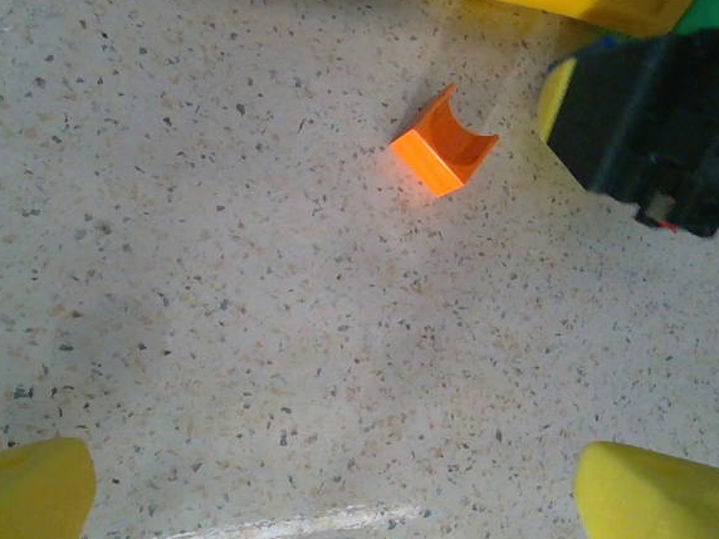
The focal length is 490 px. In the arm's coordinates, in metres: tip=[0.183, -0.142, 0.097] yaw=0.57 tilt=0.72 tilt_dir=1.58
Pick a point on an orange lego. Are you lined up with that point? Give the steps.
Orange lego: at (439, 148)
Where the gripper would land if it went straight down: (229, 409)
Error right in the image: about 0.078 m
Error up in the image: about 0.102 m
Image right, in the arm's axes = (cos(yaw), sin(yaw)) = (cos(0.57), sin(0.57)) = (0.842, 0.540)
Image up, in the arm's axes = (-sin(yaw), cos(yaw)) = (-0.540, 0.842)
Move = error right * image right + error up * image up = 0.078 * (0.842, 0.540) + 0.102 * (-0.540, 0.842) = (0.011, 0.128) m
New position = tip + move = (0.183, -0.142) + (0.011, 0.128) = (0.194, -0.014) m
Length of the move = sqrt(0.011^2 + 0.128^2) = 0.128 m
Lined up (within 0.02 m)? 0.128 >= 0.02, so no
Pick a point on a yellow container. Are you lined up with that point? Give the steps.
Yellow container: at (642, 10)
Where the gripper would land if it went straight down: (229, 409)
Error right in the image: about 0.177 m
Error up in the image: about 0.175 m
Image right, in the arm's axes = (cos(yaw), sin(yaw)) = (cos(0.57), sin(0.57)) = (0.842, 0.540)
Image up, in the arm's axes = (-sin(yaw), cos(yaw)) = (-0.540, 0.842)
Move = error right * image right + error up * image up = 0.177 * (0.842, 0.540) + 0.175 * (-0.540, 0.842) = (0.055, 0.243) m
New position = tip + move = (0.183, -0.142) + (0.055, 0.243) = (0.238, 0.101) m
Length of the move = sqrt(0.055^2 + 0.243^2) = 0.249 m
Lined up (within 0.02 m)? 0.249 >= 0.02, so no
